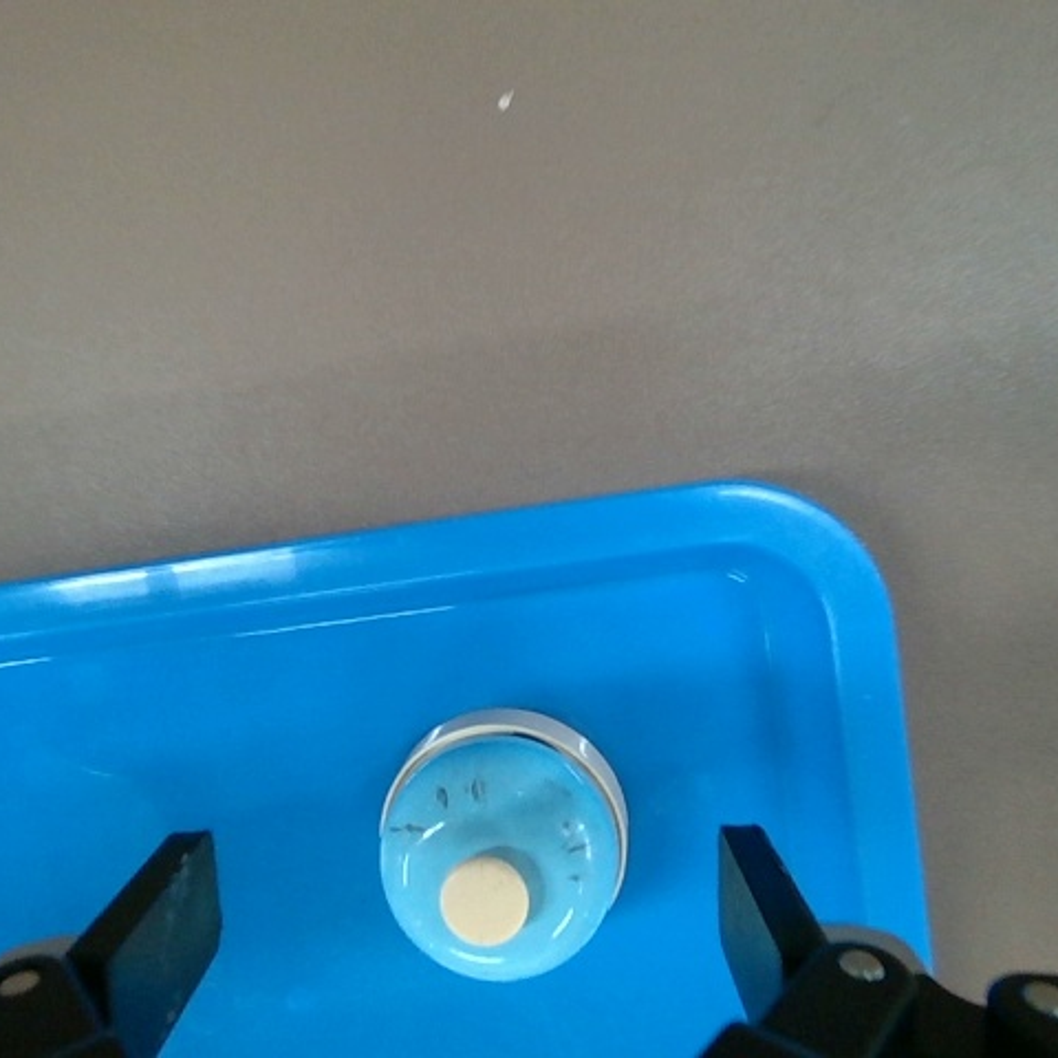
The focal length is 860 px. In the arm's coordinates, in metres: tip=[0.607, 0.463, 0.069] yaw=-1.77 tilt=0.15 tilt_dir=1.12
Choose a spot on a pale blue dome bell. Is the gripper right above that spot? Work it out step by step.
Pale blue dome bell: pixel (505, 805)
Going straight down, the gripper lands at: (496, 778)
Gap right in the picture ≈ 0.002 m
Gap up in the picture ≈ -0.006 m
Picture right, in the arm's axes = (cos(yaw), sin(yaw)) = (cos(-1.77), sin(-1.77)) = (-0.198, -0.980)
Picture up, in the arm's axes = (-sin(yaw), cos(yaw)) = (0.980, -0.198)
Move = gap right × picture right + gap up × picture up = 0.002 × (-0.198, -0.980) + (-0.006) × (0.980, -0.198) = (-0.006, -0.001) m
New position = tip + move = (0.607, 0.463) + (-0.006, -0.001) = (0.601, 0.462) m
Distance to move = √((-0.006)² + (-0.001)²) = 0.006 m
Lined up (within 0.02 m)? 0.006 < 0.02, so yes
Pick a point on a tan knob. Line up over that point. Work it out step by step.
Tan knob: pixel (486, 891)
Going straight down, the gripper lands at: (496, 778)
Gap right in the picture ≈ -0.001 m
Gap up in the picture ≈ -0.022 m
Picture right, in the arm's axes = (cos(yaw), sin(yaw)) = (cos(-1.77), sin(-1.77)) = (-0.198, -0.980)
Picture up, in the arm's axes = (-sin(yaw), cos(yaw)) = (0.980, -0.198)
Move = gap right × picture right + gap up × picture up = -0.001 × (-0.198, -0.980) + (-0.022) × (0.980, -0.198) = (-0.021, 0.005) m
New position = tip + move = (0.607, 0.463) + (-0.021, 0.005) = (0.586, 0.468) m
Distance to move = √((-0.021)² + 0.005²) = 0.022 m
Lined up before the move (within 0.02 m)? 0.022 ≥ 0.02, so no
